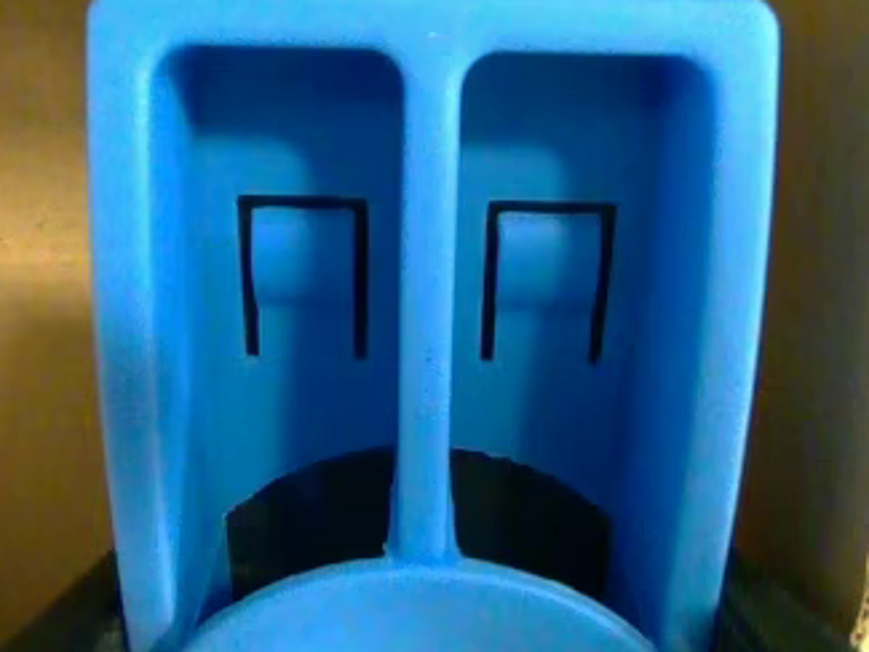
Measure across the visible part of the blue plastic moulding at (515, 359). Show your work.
True size ~ 4.7 cm
Endpoints: (100, 353), (753, 363)
Size in pixels = sqrt((753 - 100)**2 + (363 - 353)**2) = 653 px
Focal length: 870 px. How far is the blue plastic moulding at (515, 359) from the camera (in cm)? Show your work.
Distance from the camera = focal length * true size / size in pixels = 870 * 4.7 / 653 = 6.3 cm
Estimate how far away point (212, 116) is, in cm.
7.0
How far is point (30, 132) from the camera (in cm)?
15.0
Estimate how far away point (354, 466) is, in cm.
8.0
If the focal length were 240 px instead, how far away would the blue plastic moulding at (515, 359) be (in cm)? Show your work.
Distance from the camera = focal length * true size / size in pixels = 240 * 4.7 / 653 = 1.7 cm
